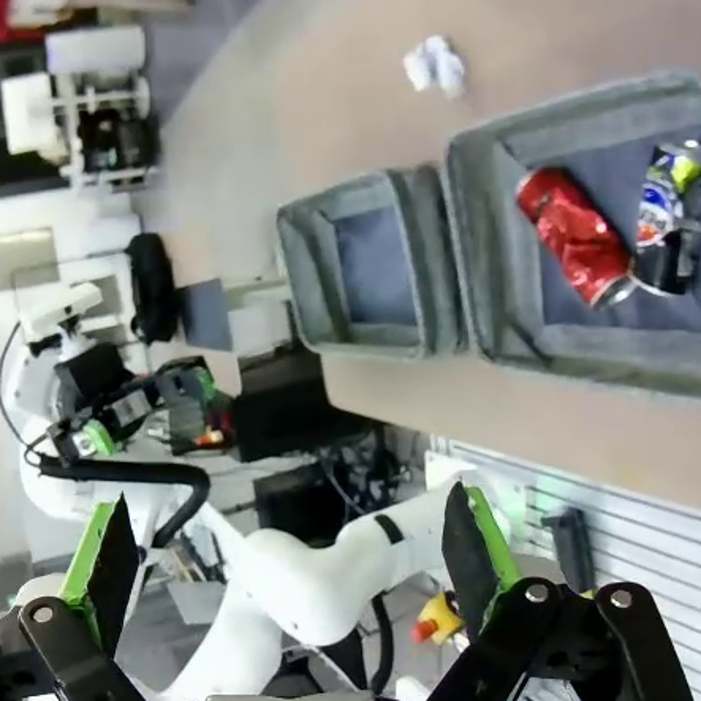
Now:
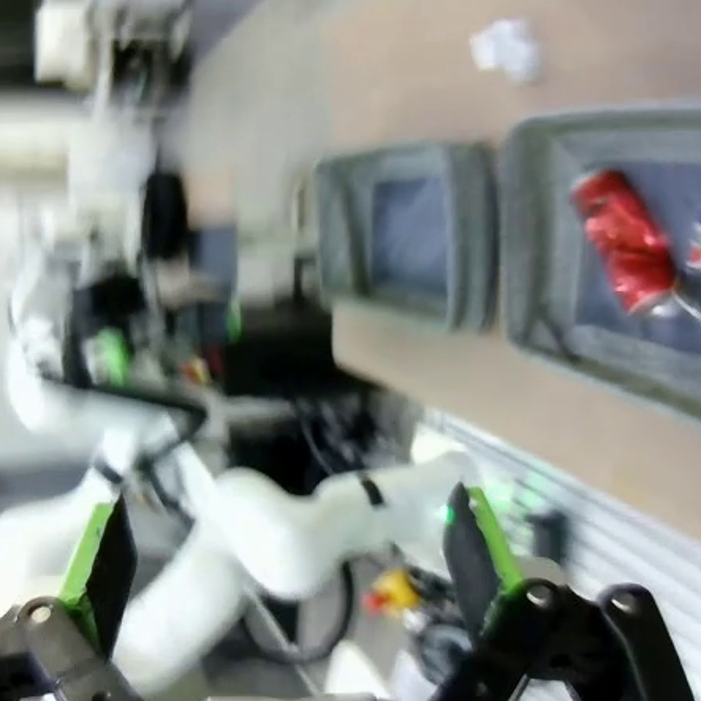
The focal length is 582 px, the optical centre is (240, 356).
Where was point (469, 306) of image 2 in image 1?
[440, 328]
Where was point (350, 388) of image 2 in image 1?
[364, 427]
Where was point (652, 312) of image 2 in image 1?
[615, 298]
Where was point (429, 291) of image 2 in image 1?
[402, 320]
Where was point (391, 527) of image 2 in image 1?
[414, 558]
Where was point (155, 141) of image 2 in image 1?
[136, 203]
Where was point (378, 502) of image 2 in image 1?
[397, 536]
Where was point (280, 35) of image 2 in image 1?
[239, 85]
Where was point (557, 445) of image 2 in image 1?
[551, 447]
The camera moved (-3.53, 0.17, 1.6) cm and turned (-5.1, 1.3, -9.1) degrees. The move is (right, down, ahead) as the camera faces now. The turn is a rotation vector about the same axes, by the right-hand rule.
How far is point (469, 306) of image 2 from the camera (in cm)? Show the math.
In image 1: (440, 328)
Lens distortion: too large to triangulate
Depth ≈ 60.2 cm
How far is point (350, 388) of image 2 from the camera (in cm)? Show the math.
In image 1: (364, 427)
Lens distortion: small
Corrected for the turn = (364, 427) rotated by (5.1, -1.3, 9.1) degrees = (341, 392)
Disparity in x = 341 − 350 = -9 px, too small to triangulate
Depth ≈ 214.7 cm
